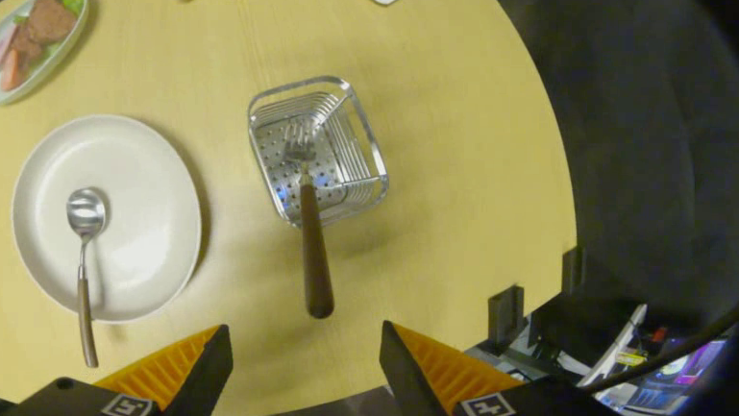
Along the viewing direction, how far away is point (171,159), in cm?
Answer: 22.8 cm
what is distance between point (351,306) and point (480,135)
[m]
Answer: 0.271 m
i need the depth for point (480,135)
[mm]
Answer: 364 mm
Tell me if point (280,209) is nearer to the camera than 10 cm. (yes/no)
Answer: no
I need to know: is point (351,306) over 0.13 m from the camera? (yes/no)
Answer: yes
